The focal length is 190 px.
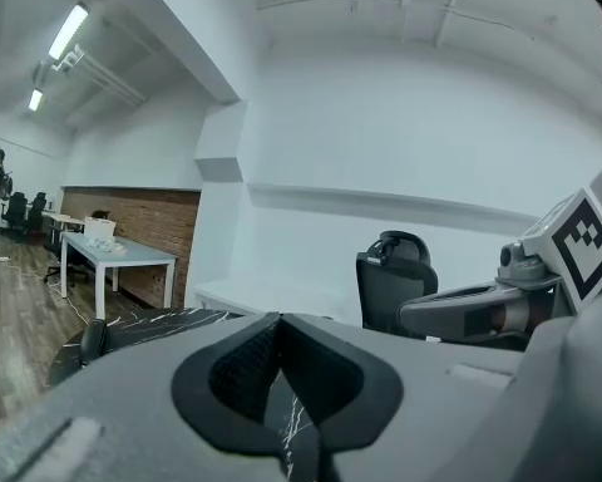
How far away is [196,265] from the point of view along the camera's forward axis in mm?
1363

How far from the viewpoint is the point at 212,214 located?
4.442 feet

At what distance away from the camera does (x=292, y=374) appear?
0.094 metres

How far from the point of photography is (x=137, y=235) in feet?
5.883

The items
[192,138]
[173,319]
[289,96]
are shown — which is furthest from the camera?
[192,138]

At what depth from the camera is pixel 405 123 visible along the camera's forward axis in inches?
44.98

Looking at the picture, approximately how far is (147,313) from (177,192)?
4.974 feet

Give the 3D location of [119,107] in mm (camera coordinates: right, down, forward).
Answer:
(-3132, -2315, 1903)

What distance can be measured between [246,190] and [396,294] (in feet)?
3.904

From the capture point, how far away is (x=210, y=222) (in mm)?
1355

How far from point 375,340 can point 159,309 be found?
886mm

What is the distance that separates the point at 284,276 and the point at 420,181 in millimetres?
1152

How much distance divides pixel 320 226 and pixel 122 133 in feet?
10.484

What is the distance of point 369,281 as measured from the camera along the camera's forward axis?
0.938m

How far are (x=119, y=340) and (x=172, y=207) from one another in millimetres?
1678

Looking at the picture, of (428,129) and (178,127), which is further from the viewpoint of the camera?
(178,127)

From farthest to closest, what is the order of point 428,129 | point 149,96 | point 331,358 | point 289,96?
point 149,96 > point 289,96 > point 428,129 > point 331,358

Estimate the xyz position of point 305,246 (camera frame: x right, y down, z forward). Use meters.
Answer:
(0.033, 0.042, 1.380)

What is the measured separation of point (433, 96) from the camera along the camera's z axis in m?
1.101

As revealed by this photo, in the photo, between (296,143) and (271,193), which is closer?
(296,143)

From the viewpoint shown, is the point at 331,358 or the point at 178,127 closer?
the point at 331,358

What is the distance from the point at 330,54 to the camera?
1257mm

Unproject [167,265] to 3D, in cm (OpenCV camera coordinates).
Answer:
(-129.8, 27.0, 158.1)
